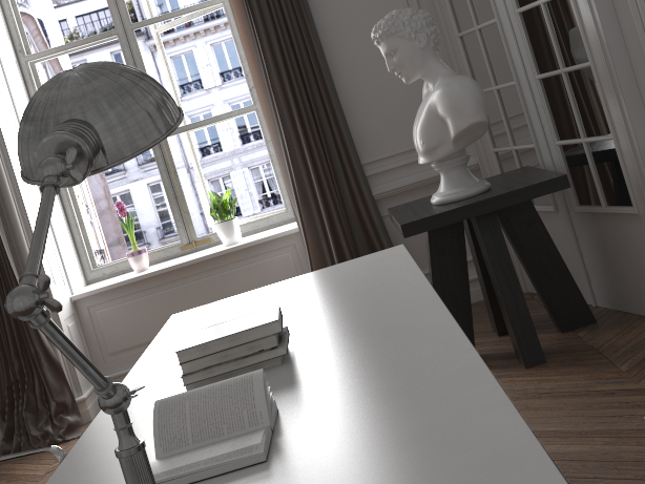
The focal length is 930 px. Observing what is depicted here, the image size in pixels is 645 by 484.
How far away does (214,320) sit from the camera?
3.12 metres

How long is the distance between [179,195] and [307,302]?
3.29 meters

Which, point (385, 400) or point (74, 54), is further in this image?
point (74, 54)

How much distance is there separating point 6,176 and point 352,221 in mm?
2011

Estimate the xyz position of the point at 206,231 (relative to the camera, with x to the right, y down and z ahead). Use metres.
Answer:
(-1.12, -0.11, 9.01)

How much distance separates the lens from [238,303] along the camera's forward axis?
3.30 metres

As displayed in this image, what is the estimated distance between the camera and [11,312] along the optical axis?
0.88 meters

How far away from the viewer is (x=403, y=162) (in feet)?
17.7

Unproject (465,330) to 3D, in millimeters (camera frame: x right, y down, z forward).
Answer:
(667, 405, 4396)

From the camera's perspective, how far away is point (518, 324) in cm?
409

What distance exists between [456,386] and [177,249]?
15.0 feet

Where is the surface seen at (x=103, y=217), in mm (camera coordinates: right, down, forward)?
(-2078, -234, 8874)

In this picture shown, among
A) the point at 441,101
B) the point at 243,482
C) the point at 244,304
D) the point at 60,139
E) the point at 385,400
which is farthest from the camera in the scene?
the point at 441,101

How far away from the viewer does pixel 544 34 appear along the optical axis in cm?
422

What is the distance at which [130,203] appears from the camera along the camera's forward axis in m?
8.91

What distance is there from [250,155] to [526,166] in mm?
4597

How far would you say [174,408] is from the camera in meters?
1.85

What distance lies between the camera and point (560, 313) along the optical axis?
439cm

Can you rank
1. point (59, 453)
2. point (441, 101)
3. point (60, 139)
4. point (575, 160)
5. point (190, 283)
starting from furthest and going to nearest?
point (190, 283)
point (575, 160)
point (441, 101)
point (59, 453)
point (60, 139)

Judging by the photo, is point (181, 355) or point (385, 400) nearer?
point (385, 400)

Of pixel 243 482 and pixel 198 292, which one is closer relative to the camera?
pixel 243 482

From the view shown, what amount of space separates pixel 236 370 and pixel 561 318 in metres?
2.50

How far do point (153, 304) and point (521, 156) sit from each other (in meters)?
2.46
